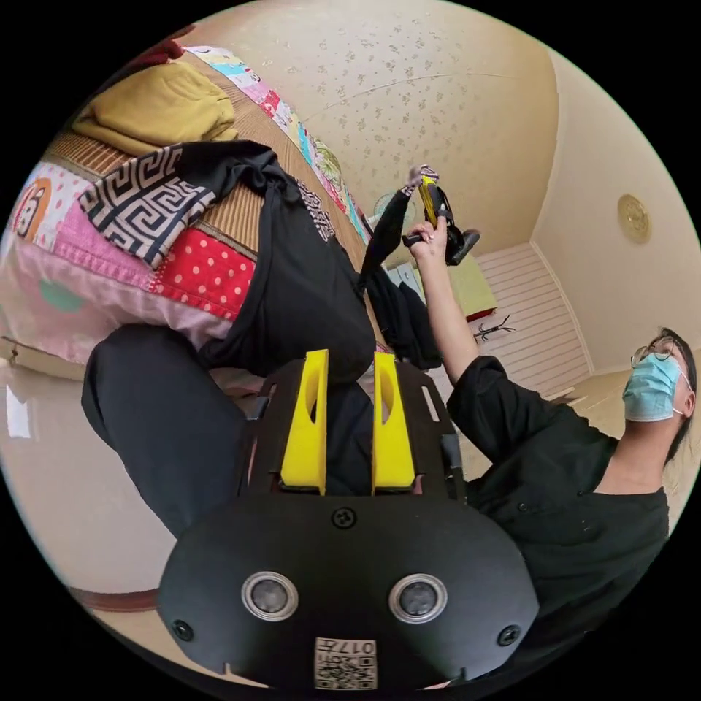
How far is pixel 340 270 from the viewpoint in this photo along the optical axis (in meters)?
0.59

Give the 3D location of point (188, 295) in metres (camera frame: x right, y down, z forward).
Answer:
(-0.197, -0.074, 0.191)

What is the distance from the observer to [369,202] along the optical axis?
1827mm

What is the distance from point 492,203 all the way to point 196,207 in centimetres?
318.4

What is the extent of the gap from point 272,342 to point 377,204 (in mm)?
1989

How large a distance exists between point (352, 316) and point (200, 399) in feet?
1.41

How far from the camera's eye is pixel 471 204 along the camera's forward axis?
1911 mm

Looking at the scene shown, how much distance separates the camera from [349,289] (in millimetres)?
604

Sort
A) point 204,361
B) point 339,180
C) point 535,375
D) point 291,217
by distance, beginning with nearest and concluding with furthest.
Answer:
point 204,361 < point 291,217 < point 339,180 < point 535,375

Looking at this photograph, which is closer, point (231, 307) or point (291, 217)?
point (231, 307)

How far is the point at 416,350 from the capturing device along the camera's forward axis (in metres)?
1.02

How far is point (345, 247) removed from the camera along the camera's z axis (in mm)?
820

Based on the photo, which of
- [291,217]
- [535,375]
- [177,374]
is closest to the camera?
[177,374]

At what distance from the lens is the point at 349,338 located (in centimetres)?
54.0

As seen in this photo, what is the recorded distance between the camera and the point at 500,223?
2.16m

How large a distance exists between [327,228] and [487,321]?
2954 millimetres

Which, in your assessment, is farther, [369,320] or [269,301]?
[369,320]

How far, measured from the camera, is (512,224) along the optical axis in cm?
217.6

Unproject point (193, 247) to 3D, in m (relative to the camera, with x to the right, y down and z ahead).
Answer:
(-0.190, -0.130, 0.177)

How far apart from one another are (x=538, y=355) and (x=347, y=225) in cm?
314.2

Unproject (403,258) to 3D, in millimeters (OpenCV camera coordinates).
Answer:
(709, -1449, 2759)

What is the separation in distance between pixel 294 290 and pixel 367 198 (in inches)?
83.63

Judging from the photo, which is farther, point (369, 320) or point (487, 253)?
point (487, 253)
